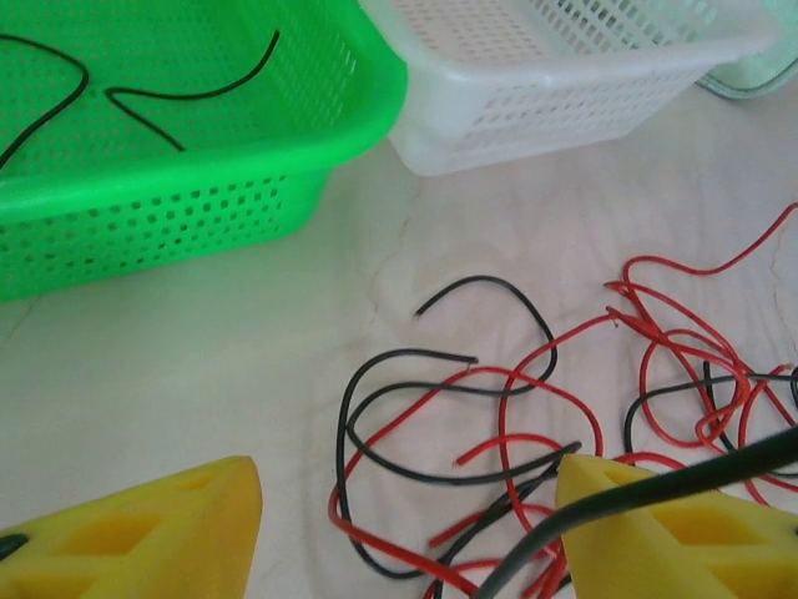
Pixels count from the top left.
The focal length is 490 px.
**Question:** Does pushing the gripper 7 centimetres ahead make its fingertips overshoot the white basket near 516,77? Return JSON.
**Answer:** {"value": false}

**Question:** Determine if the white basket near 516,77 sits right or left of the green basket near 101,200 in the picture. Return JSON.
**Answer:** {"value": "right"}

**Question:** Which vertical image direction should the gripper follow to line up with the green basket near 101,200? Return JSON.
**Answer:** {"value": "up"}

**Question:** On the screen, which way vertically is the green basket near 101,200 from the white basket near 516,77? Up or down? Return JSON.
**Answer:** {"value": "down"}

